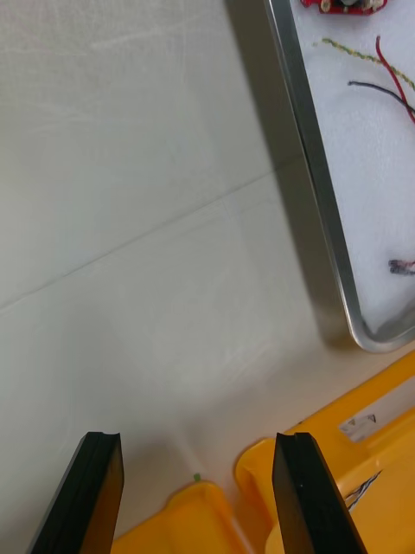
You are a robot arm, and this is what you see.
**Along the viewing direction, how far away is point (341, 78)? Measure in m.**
0.216 metres

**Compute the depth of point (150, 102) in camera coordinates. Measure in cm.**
18.3 centimetres

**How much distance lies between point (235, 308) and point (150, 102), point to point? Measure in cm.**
13.6 centimetres

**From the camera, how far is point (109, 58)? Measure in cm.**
17.2 centimetres

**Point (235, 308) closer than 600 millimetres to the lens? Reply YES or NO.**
YES

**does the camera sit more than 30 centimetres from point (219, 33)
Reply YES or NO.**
NO

